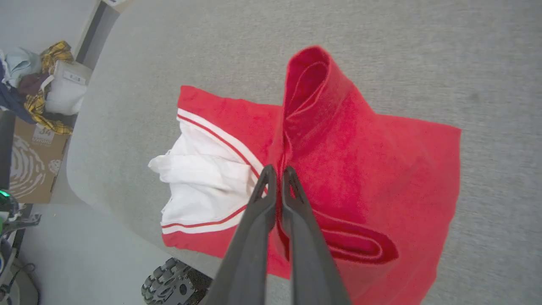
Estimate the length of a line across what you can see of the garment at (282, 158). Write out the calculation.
True size ≈ 27.2 cm
Opposite edges: (179, 126), (454, 212)
Size in the image = sqrt((454 - 179)^2 + (212 - 126)^2) = 288 px
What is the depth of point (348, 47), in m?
0.208
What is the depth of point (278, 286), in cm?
20.4
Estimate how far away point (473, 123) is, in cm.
15.3
